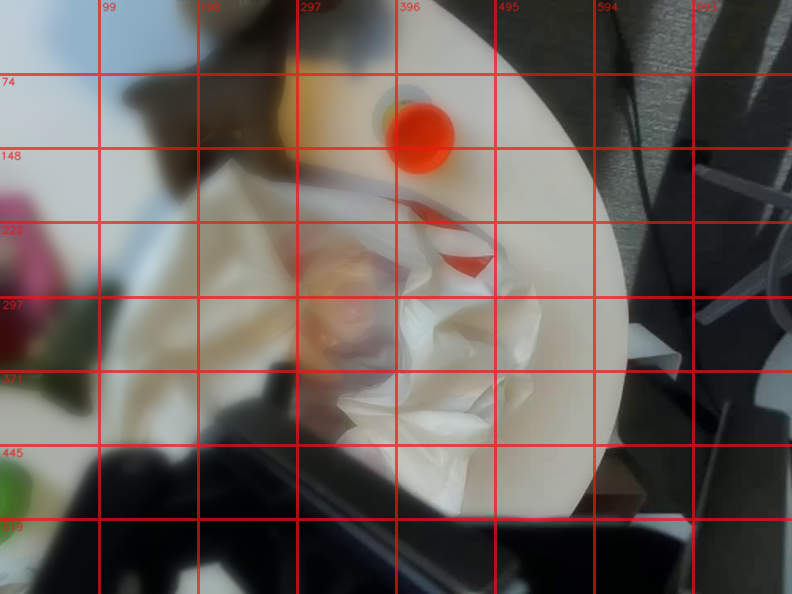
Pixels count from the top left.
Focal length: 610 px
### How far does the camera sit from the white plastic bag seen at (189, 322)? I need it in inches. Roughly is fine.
~17 inches

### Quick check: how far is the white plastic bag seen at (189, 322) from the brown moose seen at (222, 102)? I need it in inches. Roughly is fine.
~6 inches

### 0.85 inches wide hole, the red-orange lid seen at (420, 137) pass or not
No

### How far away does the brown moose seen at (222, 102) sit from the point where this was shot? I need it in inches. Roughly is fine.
~16 inches

